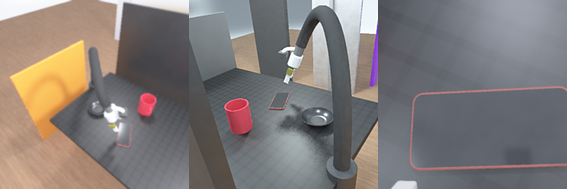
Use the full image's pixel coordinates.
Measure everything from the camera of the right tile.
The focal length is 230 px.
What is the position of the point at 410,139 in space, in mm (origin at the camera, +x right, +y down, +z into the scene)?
(-59, 44, 230)

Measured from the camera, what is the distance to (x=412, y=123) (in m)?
0.225

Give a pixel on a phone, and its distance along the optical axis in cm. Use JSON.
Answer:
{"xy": [492, 129], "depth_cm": 20.8}

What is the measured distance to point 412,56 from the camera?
254 mm

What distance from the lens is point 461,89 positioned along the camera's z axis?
0.766 ft

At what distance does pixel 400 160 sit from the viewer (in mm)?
226

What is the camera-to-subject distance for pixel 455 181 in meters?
0.211

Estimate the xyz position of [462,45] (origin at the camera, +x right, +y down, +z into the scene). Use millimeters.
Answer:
(-10, -51, 247)

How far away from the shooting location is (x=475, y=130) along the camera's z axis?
211 millimetres

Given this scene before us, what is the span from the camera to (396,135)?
0.234 metres

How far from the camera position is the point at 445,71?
0.242 meters

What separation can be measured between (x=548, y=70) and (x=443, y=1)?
139 mm
